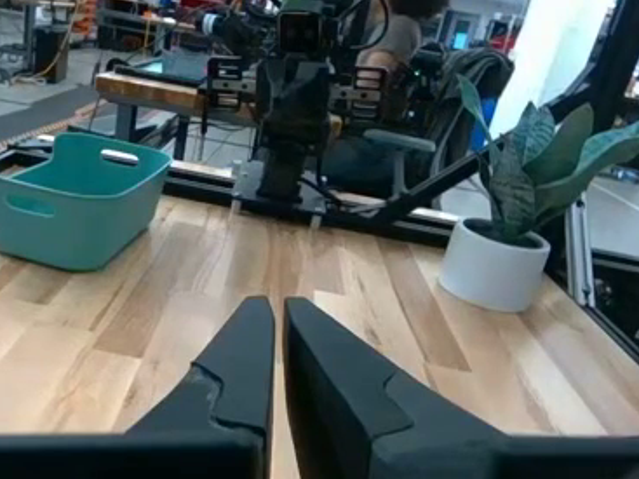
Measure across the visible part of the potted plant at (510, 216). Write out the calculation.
Physical size ≈ 22.0 cm
Edge pixels: (454, 293), (590, 110)
Size in the image = √((590 − 454)² + (293 − 110)²) = 228 px
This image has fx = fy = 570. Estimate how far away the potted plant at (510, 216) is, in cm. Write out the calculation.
Depth = focal length × physical size / size in the image = 570 × 22.0 / 228 = 55.0 cm
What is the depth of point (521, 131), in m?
0.607
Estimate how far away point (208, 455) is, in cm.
3.6
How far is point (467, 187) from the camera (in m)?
0.786
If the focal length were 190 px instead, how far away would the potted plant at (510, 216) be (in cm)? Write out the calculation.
Depth = focal length × physical size / size in the image = 190 × 22.0 / 228 = 18.3 cm
